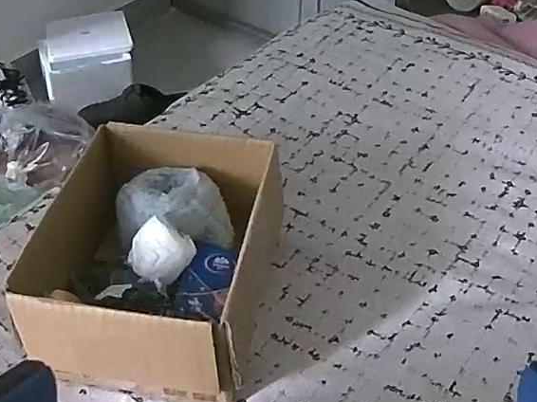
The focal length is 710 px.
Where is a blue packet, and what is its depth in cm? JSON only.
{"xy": [208, 278], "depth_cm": 52.2}
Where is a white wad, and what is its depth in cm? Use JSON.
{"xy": [160, 251], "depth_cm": 51.3}
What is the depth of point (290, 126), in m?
0.737
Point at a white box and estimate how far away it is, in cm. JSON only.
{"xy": [89, 55], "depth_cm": 148.6}
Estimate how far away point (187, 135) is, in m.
0.579
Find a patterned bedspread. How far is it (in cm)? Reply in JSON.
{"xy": [488, 230], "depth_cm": 62.4}
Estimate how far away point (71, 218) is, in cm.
53.7
